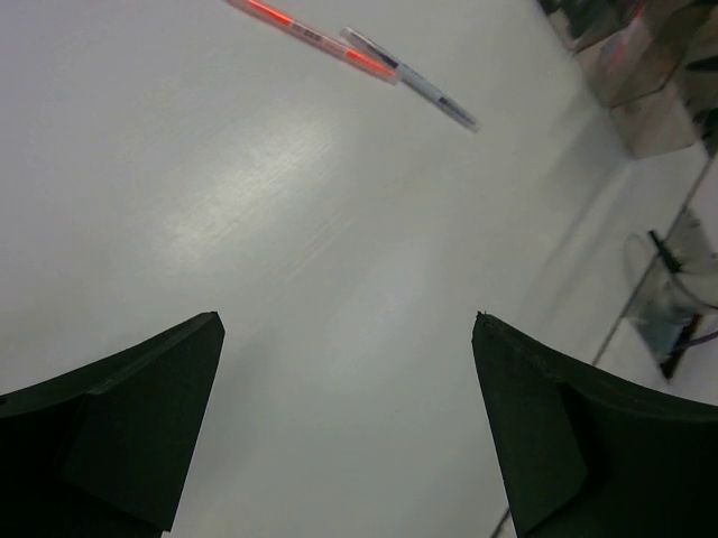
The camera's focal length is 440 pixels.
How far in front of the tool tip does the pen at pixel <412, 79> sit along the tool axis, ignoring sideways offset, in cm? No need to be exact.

Measured along the approach axis, the fingertips are short of the pen at pixel <412, 79> by 29 centimeters.

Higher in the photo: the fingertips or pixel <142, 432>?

In the photo, the fingertips appear higher than pixel <142, 432>.

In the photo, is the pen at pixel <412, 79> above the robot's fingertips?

Yes.

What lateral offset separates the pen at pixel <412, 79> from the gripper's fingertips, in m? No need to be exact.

The left-right offset of the pen at pixel <412, 79> with respect to the end effector is 0.05 meters right.

